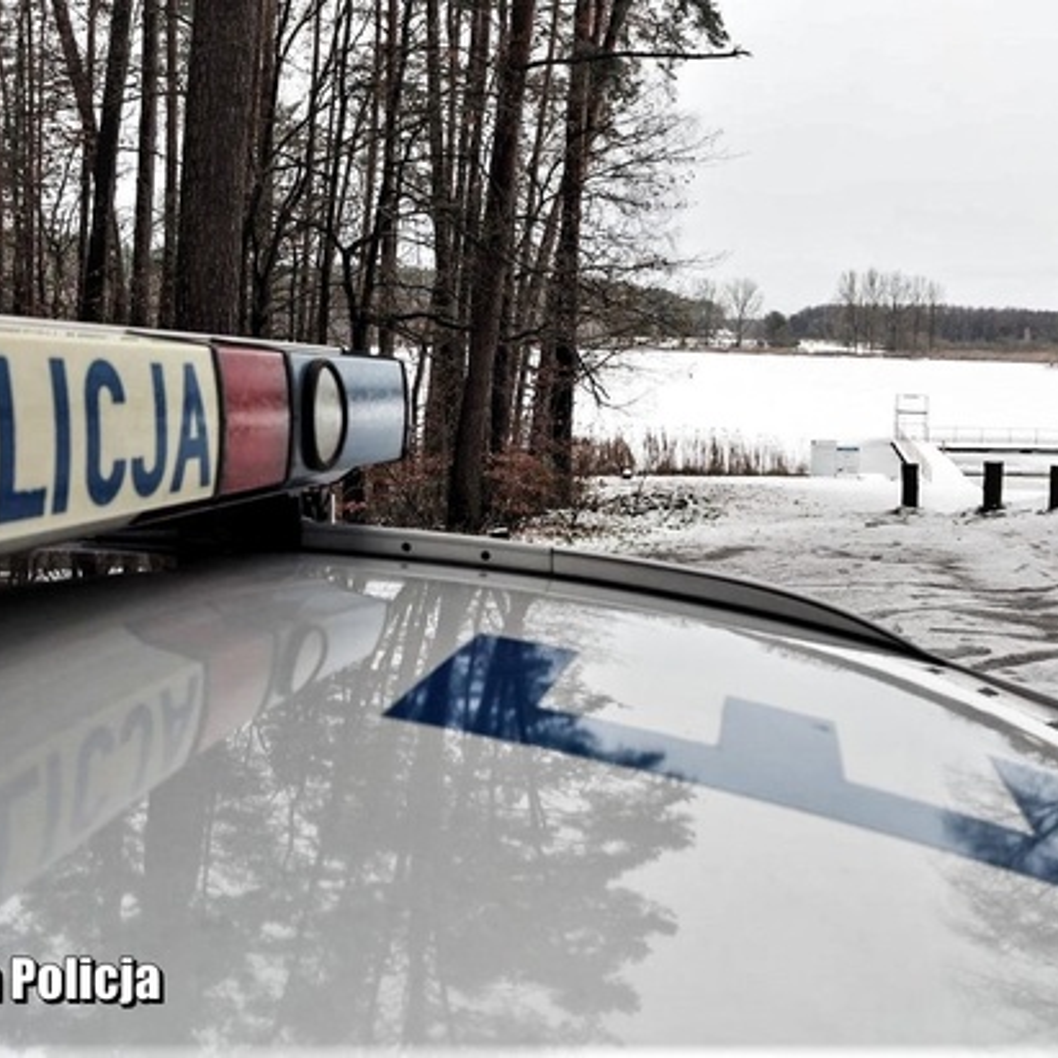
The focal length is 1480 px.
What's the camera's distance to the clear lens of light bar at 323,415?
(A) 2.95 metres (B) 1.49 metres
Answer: (B)
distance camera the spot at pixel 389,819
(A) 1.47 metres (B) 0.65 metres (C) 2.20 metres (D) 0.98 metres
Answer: (D)
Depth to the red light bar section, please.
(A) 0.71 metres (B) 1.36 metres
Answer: (B)
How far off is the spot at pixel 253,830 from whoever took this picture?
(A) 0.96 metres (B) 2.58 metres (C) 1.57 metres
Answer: (A)
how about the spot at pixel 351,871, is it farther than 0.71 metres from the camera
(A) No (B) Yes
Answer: (B)
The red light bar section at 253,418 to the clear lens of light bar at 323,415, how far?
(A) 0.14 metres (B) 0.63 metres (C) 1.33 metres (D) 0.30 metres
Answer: (A)
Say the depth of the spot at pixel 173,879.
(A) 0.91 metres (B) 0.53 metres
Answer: (A)
